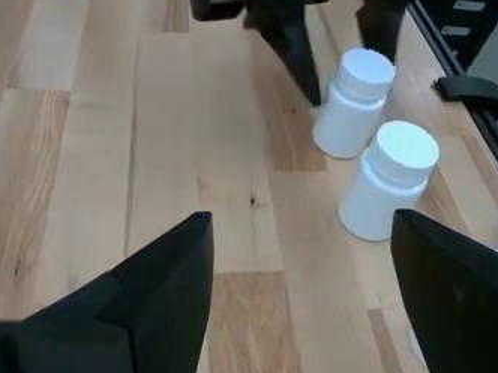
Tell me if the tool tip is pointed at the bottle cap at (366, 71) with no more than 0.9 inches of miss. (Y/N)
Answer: N.
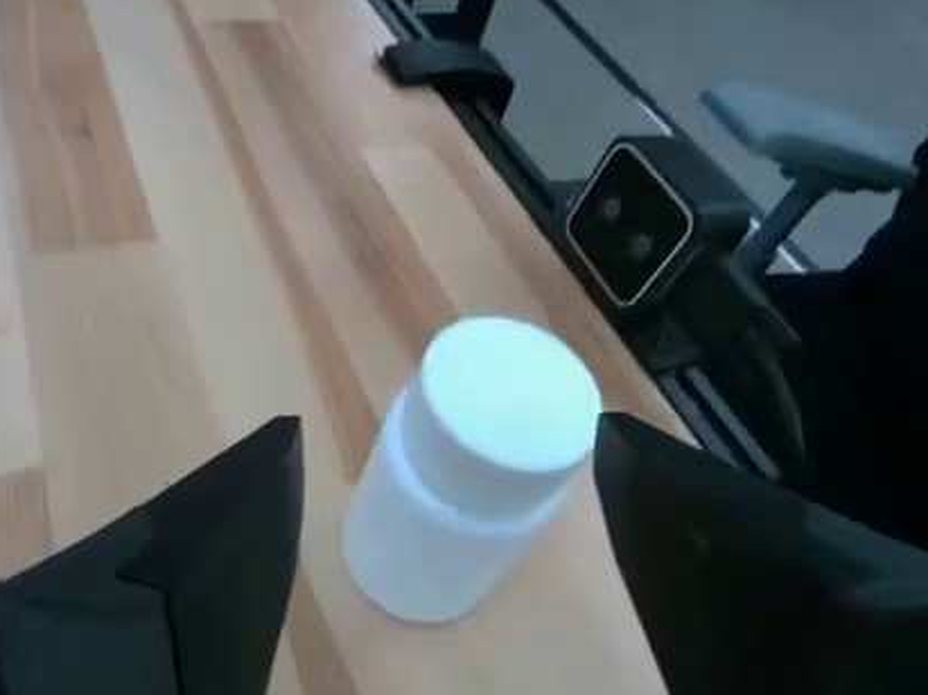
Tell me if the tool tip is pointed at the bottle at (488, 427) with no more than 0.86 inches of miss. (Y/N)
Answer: Y.
